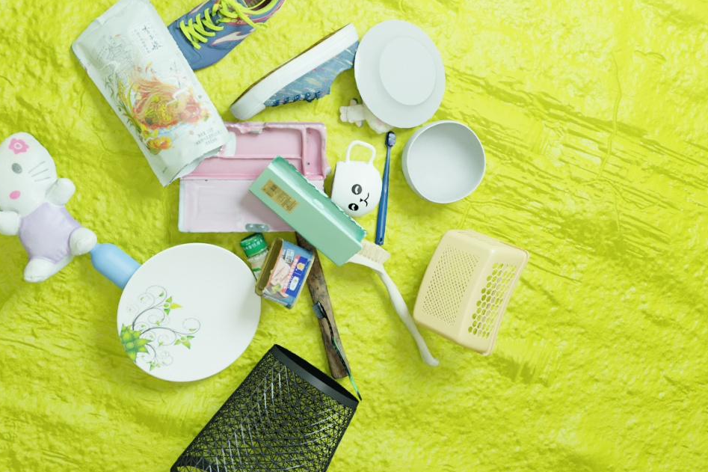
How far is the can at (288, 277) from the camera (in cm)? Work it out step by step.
Edge pixels: (296, 245), (271, 300)
Physical size ≈ 9.5 cm
Size in pixels = √((296 - 271)² + (300 - 245)²) = 60 px
Focal length ≈ 690 px
Depth = focal length · physical size / size in pixels = 690 · 9.5 / 60 = 109.2 cm
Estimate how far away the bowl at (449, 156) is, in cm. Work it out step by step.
Edge pixels: (401, 161), (486, 161)
Physical size ≈ 13.7 cm
Size in pixels = 486 - 401 = 85 px
Depth = focal length · physical size / size in pixels = 690 · 13.7 / 85 = 111.2 cm
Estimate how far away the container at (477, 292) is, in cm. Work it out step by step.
Edge pixels: (488, 236), (448, 339)
Physical size ≈ 18.1 cm
Size in pixels = √((488 - 448)² + (339 - 236)²) = 110 px
Depth = focal length · physical size / size in pixels = 690 · 18.1 / 110 = 113.5 cm
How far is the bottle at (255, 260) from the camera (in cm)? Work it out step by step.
Edge pixels: (240, 241), (258, 282)
Physical size ≈ 7.2 cm
Size in pixels = √((258 - 240)² + (282 - 241)²) = 45 px
Depth = focal length · physical size / size in pixels = 690 · 7.2 / 45 = 110.4 cm
